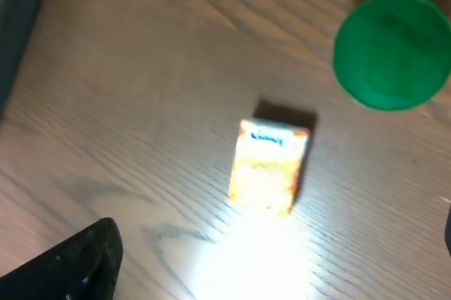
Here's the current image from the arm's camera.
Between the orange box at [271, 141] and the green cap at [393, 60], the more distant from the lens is the orange box.
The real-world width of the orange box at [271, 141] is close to 53 mm.
